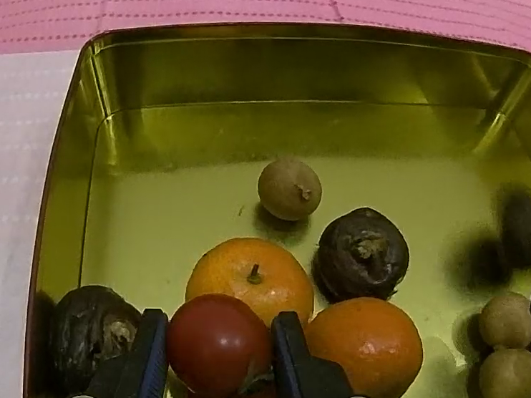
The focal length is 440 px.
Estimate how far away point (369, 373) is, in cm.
11.2
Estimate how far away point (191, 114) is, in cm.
21.3
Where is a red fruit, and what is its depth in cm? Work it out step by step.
Pixel: (217, 342)
Edges: (183, 305), (251, 385)
Apparent span = √((251 − 183)² + (385 − 305)²) = 105 px
Real span ≈ 2.7 cm
Depth = focal length × real span / apparent span = 440 × 2.7 / 105 = 11.3 cm
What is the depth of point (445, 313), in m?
0.159
